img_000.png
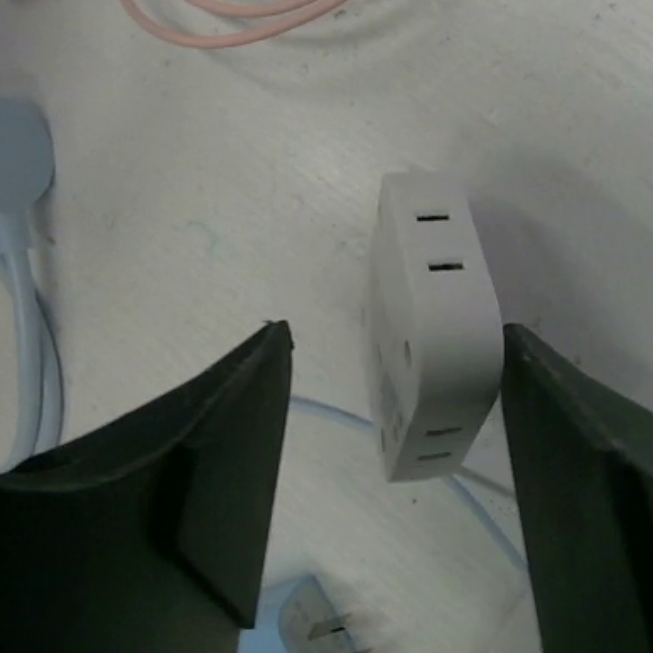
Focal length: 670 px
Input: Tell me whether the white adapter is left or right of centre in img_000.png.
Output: Right
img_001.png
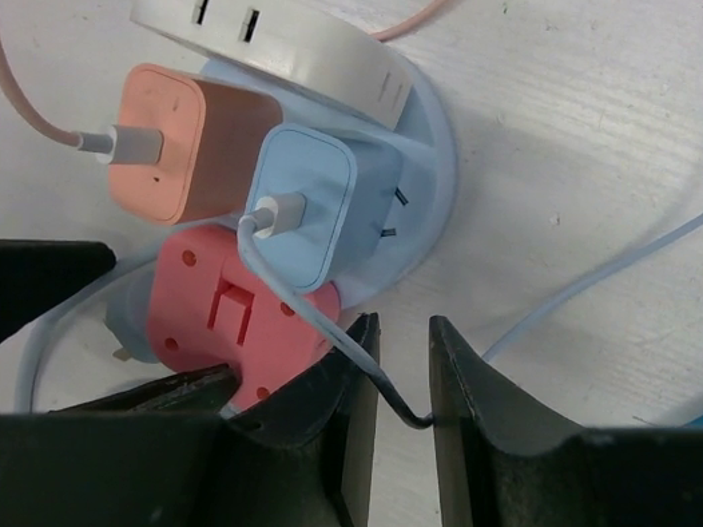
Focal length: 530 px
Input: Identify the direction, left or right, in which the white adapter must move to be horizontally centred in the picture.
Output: Right
